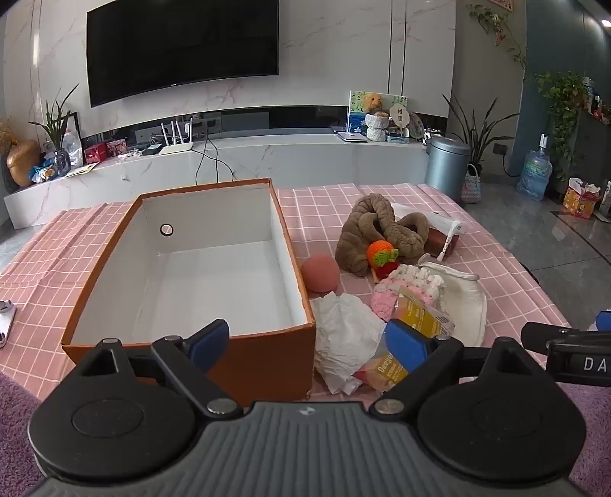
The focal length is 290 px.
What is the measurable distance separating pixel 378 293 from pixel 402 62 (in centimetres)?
172.3

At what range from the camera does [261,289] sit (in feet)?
1.288

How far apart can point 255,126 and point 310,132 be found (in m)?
0.345

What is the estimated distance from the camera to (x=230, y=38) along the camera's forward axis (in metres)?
1.165

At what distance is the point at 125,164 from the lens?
136.1cm

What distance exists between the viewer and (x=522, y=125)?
167.1cm

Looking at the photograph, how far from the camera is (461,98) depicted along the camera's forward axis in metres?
1.568

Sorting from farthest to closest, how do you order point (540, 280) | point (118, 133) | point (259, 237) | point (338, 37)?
1. point (118, 133)
2. point (338, 37)
3. point (540, 280)
4. point (259, 237)

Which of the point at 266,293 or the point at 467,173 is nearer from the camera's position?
the point at 266,293

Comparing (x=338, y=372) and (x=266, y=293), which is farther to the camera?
(x=266, y=293)

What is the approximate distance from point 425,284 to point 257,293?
0.744 feet

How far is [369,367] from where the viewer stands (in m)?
0.251

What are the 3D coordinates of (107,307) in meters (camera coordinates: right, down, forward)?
(-0.218, 0.055, 0.258)

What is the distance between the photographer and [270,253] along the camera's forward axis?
0.456 meters

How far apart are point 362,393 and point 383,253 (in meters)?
0.198

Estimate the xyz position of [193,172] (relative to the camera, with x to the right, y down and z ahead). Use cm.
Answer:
(-62.5, -47.4, 146.1)

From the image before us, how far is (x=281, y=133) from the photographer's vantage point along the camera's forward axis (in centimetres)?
163.8

